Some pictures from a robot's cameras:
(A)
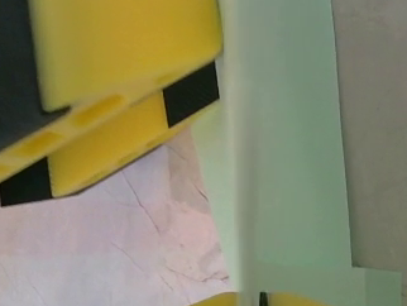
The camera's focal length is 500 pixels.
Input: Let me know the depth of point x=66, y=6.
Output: 7.5 centimetres
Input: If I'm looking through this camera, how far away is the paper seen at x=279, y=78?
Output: 13.5 centimetres
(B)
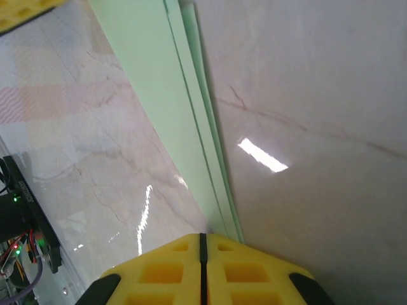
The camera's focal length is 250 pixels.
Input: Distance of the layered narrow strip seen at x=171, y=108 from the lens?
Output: 8.8 centimetres
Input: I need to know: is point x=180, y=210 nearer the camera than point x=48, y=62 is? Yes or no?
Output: yes
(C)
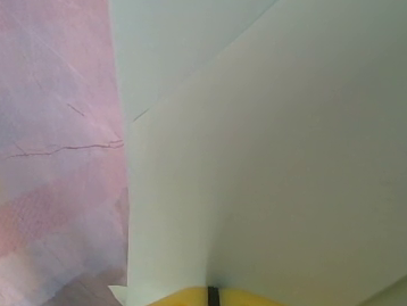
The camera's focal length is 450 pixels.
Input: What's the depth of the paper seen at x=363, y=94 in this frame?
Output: 5.3 centimetres
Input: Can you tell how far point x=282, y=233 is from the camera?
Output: 7.3 centimetres
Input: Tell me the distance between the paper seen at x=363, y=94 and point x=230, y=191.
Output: 3.1 centimetres
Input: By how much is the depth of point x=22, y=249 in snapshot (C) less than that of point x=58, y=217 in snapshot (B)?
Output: 8.3 centimetres
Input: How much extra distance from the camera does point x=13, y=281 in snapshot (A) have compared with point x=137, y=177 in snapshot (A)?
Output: 7.9 centimetres
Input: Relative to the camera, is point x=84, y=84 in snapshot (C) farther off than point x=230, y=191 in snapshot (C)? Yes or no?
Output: yes
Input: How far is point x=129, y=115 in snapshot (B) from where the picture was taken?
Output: 11.1 centimetres
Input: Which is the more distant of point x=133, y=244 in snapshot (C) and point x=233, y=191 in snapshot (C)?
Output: point x=133, y=244 in snapshot (C)
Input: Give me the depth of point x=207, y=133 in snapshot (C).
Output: 7.5 centimetres
